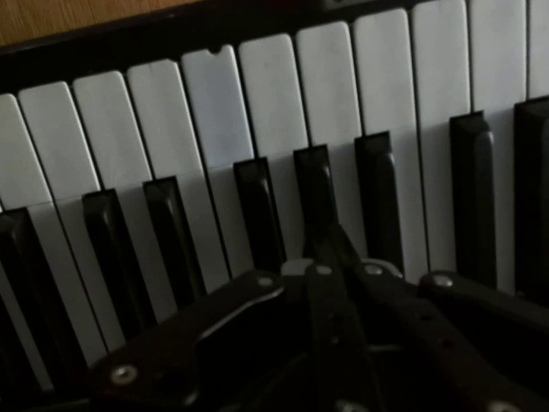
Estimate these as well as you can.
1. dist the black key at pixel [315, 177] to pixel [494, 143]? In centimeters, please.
8.1 cm
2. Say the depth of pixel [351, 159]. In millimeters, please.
189 mm
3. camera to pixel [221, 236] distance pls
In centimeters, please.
19.6 cm
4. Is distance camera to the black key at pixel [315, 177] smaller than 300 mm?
yes
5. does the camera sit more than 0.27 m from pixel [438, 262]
no
